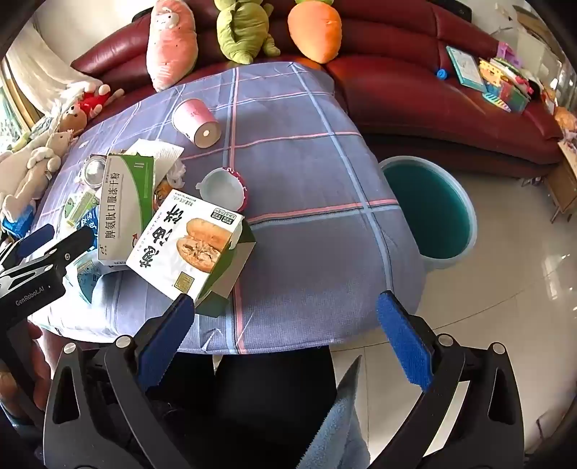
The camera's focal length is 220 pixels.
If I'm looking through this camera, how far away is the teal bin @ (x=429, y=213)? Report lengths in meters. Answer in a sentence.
The distance from the camera to the teal bin @ (x=429, y=213) is 0.436 meters.
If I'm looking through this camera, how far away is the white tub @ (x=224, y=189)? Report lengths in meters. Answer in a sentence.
The distance from the camera to the white tub @ (x=224, y=189) is 0.268 meters.
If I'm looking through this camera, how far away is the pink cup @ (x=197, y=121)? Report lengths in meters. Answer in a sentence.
The distance from the camera to the pink cup @ (x=197, y=121) is 0.302 meters.
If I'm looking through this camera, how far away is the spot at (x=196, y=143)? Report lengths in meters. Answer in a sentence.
The distance from the camera to the spot at (x=196, y=143) is 0.320 meters.
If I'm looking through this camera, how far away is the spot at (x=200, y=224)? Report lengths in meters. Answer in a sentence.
The distance from the camera to the spot at (x=200, y=224) is 0.192 meters.
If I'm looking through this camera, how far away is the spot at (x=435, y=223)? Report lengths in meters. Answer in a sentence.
The distance from the camera to the spot at (x=435, y=223) is 0.425 meters.
